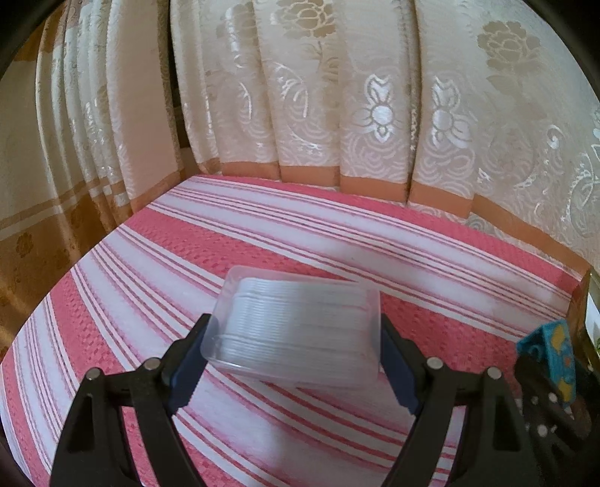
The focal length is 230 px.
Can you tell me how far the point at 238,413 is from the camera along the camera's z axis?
0.114 m

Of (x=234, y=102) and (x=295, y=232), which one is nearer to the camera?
(x=295, y=232)

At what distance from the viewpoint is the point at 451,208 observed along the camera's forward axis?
0.243 m

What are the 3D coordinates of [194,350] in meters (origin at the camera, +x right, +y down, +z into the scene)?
(-0.041, 0.039, 0.083)

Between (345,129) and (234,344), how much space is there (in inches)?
10.45

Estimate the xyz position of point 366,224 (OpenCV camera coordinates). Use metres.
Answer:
(0.084, -0.037, 0.253)

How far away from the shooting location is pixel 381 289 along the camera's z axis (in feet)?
0.594

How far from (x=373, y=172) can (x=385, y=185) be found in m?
0.024

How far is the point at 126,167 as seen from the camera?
0.914ft

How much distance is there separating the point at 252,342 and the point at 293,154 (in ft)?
0.938

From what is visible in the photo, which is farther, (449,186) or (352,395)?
(449,186)

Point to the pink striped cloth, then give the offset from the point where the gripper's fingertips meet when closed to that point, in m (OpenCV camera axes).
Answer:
(263,232), offset (-0.033, -0.060, 0.119)

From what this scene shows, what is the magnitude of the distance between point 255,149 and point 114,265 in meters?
0.264

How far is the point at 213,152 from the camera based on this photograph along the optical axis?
1.229 feet

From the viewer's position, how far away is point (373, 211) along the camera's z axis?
10.70 inches

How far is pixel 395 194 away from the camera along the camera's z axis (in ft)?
0.902

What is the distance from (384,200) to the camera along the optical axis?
0.952ft

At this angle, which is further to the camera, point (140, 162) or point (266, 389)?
point (140, 162)
